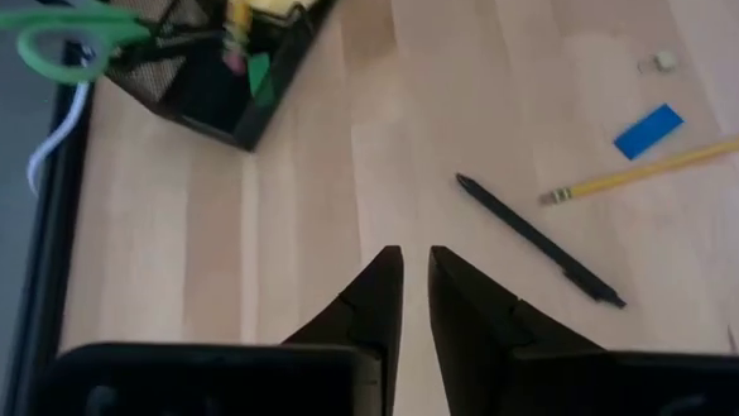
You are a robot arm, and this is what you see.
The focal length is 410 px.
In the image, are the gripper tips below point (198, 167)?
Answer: Yes
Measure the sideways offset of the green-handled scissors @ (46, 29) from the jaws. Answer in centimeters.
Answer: Left 20.3 cm
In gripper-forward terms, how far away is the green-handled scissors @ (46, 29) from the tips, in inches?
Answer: Approximately 6.1 in
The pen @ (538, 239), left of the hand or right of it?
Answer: Right
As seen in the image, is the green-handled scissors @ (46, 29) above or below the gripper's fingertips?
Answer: Above
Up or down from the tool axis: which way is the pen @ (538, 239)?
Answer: Down
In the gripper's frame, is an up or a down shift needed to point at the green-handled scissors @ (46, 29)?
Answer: Up
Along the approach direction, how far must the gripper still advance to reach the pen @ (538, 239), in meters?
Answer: Approximately 0.169 m
